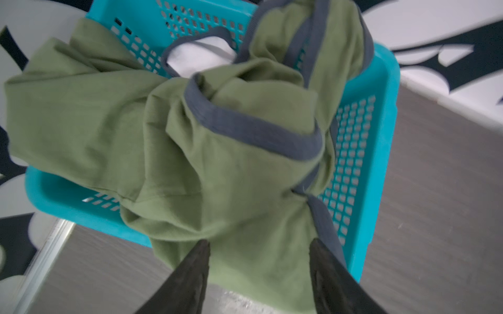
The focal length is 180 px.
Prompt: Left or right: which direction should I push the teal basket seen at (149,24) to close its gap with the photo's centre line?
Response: Right.

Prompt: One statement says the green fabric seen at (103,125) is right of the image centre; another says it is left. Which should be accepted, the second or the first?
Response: The second.

